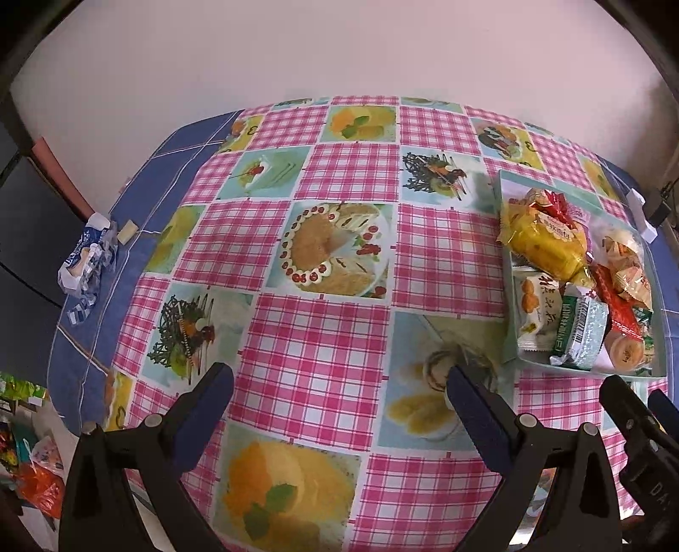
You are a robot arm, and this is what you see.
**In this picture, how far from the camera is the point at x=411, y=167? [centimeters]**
29.8 cm

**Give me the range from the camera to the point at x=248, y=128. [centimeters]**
40.1 cm

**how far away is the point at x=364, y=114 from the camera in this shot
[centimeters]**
36.2 cm

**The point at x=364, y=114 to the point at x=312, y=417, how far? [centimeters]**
43.6 cm

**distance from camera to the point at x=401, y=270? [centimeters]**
23.7 cm

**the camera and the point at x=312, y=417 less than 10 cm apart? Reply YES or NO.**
NO

